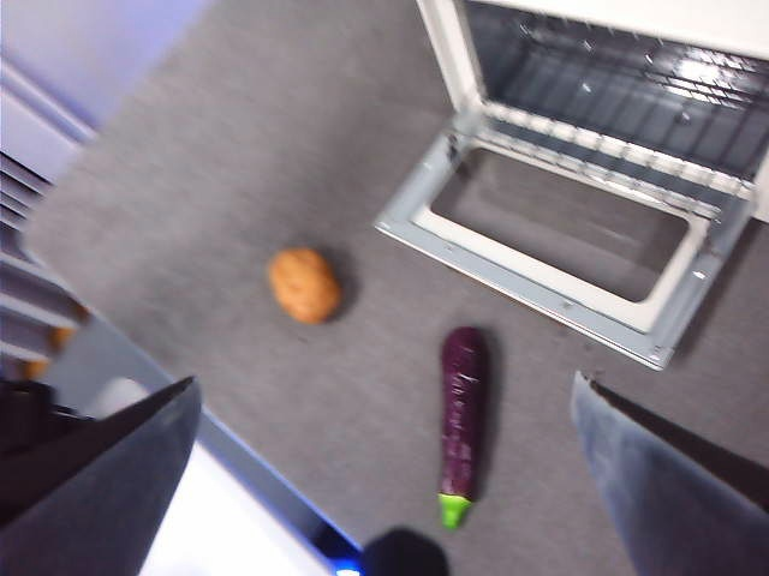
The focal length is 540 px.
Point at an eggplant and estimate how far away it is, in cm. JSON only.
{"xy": [465, 353], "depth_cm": 47.5}
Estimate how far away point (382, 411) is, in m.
0.515
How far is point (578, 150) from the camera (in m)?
0.509
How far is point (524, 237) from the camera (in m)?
0.536
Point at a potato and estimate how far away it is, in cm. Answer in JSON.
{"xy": [303, 281], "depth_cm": 53.5}
